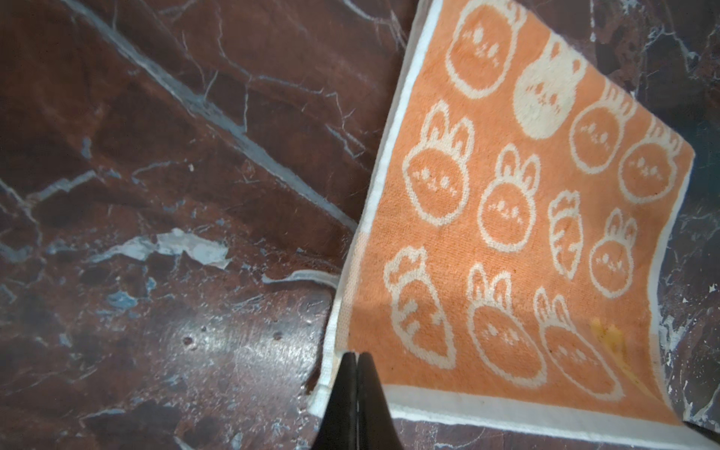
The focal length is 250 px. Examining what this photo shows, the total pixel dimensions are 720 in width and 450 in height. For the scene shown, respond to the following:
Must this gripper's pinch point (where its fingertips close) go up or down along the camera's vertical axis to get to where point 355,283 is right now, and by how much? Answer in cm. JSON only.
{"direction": "up", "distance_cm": 2.0}

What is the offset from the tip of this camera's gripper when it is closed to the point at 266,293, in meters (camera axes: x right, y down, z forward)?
(-0.049, -0.016, 0.041)

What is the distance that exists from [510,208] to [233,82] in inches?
6.99

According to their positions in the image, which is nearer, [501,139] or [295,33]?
[295,33]

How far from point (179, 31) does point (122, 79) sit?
0.105 feet

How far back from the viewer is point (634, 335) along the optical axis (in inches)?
8.01

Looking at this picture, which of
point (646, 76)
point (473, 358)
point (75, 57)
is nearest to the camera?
point (75, 57)

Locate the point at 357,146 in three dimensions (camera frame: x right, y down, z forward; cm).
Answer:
(-0.1, -4.1, 14.3)

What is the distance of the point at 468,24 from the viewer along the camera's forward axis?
148 millimetres

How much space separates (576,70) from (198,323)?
0.907 ft

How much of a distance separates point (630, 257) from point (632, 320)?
48mm

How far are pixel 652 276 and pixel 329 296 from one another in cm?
28.0

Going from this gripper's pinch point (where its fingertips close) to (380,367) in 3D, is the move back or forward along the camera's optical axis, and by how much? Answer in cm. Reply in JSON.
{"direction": "forward", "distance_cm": 2.9}

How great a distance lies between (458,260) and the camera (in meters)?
0.16

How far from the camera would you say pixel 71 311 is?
0.366 ft

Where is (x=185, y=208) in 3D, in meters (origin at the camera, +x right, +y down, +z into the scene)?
(-0.083, -0.007, 0.121)

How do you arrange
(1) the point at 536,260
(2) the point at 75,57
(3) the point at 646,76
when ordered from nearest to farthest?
1. (2) the point at 75,57
2. (1) the point at 536,260
3. (3) the point at 646,76

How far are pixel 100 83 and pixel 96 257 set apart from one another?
7.1 centimetres

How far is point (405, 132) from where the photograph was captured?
0.469 ft

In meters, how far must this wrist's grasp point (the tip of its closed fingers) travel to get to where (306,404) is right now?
0.08

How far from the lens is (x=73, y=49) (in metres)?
0.10

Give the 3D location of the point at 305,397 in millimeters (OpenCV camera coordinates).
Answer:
(-31, 94, 146)

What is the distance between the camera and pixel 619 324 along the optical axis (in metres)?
0.20

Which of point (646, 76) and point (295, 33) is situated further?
point (646, 76)

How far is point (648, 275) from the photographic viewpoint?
0.22 meters

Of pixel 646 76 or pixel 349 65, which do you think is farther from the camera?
pixel 646 76

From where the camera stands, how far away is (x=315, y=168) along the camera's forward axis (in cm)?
13.8
